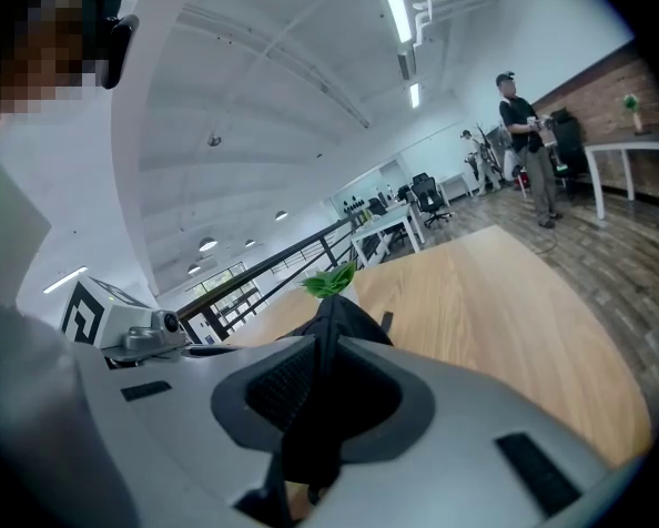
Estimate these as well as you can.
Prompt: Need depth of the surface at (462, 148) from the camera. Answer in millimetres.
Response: 3342 millimetres

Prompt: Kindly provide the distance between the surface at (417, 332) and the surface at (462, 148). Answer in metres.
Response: 5.789 metres

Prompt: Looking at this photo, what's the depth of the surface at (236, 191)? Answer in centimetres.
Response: 459.5 centimetres

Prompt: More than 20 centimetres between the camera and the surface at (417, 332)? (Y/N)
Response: Y

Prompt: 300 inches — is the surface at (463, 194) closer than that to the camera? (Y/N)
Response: Y

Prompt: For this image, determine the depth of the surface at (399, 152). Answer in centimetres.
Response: 435.1 centimetres

